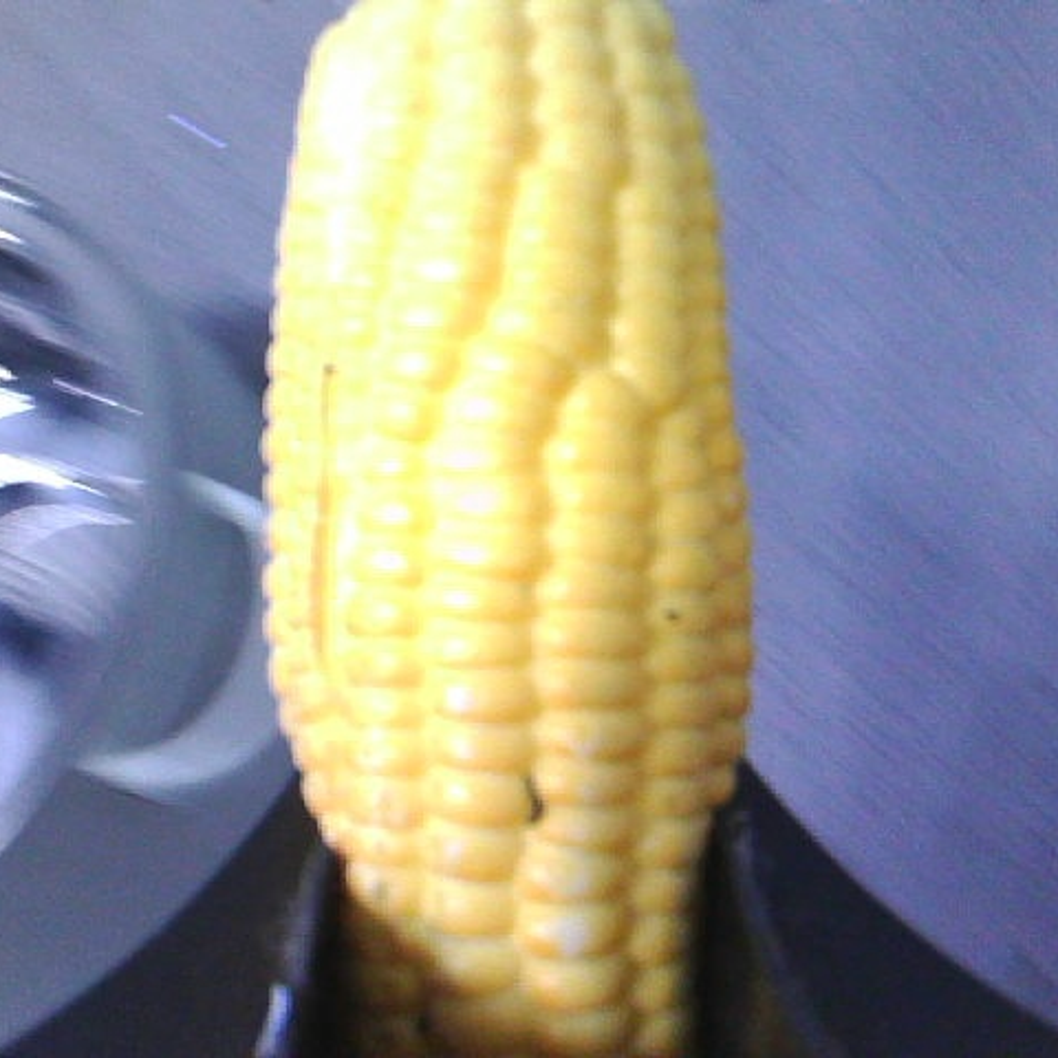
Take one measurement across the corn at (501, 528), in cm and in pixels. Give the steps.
Physical size: about 3.8 cm
Edge pixels: (272, 528), (746, 528)
Apparent size = 746 - 272 = 474 px
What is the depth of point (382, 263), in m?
0.081
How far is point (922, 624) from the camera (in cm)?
33.1
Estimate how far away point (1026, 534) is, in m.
0.335
